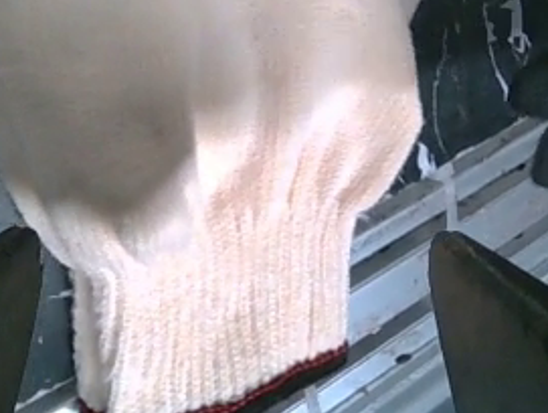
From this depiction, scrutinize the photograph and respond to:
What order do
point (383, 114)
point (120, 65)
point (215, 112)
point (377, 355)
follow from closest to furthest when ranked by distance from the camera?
1. point (120, 65)
2. point (215, 112)
3. point (383, 114)
4. point (377, 355)

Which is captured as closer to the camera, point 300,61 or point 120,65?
point 120,65

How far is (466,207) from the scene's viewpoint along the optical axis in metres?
0.280

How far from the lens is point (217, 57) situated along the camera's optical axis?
0.174m

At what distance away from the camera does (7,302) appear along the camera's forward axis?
0.419 ft

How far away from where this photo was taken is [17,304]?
0.439 feet

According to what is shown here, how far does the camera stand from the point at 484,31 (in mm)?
253

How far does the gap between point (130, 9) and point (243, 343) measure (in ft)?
0.300

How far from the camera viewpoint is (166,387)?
0.197 metres

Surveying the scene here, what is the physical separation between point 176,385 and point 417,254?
107 millimetres

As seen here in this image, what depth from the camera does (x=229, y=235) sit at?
19.7 centimetres

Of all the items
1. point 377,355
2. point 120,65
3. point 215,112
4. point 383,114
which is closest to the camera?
point 120,65

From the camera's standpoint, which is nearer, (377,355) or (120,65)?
(120,65)

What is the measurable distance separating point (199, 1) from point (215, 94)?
2.1 cm

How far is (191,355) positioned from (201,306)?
1.3 cm

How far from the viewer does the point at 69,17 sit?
15.0 cm

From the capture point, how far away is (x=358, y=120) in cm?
20.1

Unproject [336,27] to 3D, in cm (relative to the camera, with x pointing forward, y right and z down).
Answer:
(19.1, 1.5, -4.4)

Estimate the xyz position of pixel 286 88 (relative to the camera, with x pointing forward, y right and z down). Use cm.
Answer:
(18.8, 0.3, -2.8)

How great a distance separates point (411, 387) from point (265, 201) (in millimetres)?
126

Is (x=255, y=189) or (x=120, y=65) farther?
(x=255, y=189)

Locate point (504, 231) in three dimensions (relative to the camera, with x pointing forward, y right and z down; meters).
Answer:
(0.299, 0.085, 0.009)
